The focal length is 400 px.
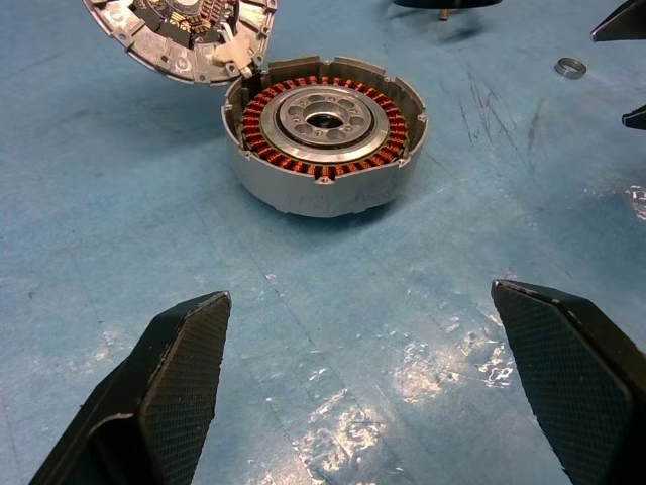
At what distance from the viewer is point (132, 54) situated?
0.18 metres

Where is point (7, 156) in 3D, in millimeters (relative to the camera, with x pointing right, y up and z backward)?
(-161, 45, -198)

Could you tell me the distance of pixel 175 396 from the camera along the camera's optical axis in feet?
0.23

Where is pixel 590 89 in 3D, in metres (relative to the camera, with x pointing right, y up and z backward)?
(0.190, 0.111, -0.279)

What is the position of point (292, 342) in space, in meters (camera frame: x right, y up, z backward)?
(-0.013, -0.038, -0.157)

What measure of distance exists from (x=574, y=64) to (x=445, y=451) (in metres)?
0.30

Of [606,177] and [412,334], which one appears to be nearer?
[412,334]

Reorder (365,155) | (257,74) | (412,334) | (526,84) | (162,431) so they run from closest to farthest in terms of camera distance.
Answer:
(162,431), (412,334), (365,155), (257,74), (526,84)

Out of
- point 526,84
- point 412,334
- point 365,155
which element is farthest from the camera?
point 526,84

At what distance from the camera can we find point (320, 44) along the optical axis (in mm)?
275

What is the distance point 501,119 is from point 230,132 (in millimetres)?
171

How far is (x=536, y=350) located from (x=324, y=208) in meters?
0.11

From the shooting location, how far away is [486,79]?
273mm

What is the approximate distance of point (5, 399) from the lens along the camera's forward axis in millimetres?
136

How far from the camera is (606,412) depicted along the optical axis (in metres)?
0.06

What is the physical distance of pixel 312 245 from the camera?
0.601ft

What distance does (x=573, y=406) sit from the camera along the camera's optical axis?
7.2 centimetres

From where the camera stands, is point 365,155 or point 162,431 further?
point 365,155

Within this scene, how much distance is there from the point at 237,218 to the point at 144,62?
0.09 m

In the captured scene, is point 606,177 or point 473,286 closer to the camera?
point 473,286

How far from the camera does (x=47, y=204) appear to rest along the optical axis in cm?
18.4

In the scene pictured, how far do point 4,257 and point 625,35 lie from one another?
328 mm

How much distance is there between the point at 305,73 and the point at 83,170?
0.417 ft
